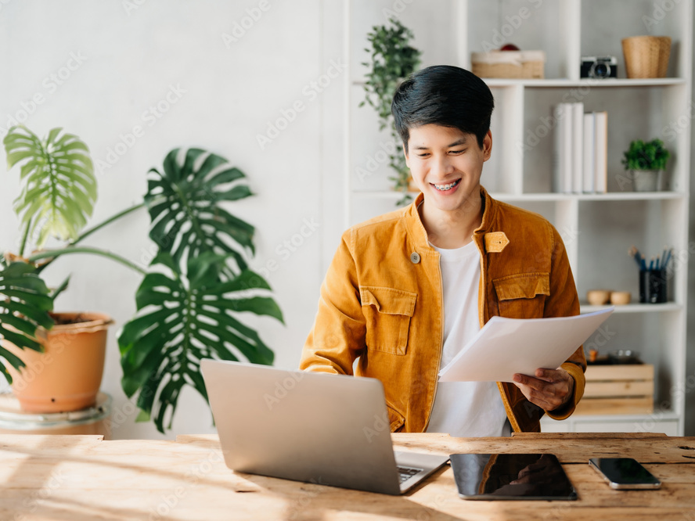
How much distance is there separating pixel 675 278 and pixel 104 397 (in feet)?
8.05

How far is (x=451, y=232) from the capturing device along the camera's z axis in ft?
5.58

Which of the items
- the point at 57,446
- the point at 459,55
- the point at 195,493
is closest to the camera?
the point at 195,493

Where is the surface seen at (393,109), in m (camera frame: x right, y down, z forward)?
(0.11, -0.38, 1.62)

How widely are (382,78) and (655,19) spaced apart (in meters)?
1.31

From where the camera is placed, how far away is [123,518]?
3.20 ft

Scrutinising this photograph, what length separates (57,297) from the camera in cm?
294

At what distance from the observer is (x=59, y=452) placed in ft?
4.08

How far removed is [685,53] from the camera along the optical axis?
8.86 ft

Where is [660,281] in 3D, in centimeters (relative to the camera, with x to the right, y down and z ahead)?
(134, 9, 278)

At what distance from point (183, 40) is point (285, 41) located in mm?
450

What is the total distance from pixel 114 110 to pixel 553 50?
198cm

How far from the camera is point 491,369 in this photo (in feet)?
4.04

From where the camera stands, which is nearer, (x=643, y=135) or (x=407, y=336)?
(x=407, y=336)

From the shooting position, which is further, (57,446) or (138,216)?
(138,216)

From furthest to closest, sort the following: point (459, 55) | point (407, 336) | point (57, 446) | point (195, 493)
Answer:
point (459, 55), point (407, 336), point (57, 446), point (195, 493)

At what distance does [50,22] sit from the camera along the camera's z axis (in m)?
2.85

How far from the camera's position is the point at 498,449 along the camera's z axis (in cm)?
123

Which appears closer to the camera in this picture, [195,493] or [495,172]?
[195,493]

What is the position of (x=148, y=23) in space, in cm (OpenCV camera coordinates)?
(-88, -104, 288)

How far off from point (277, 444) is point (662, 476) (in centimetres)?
65

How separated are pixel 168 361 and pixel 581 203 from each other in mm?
1936

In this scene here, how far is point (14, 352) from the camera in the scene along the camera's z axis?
247cm
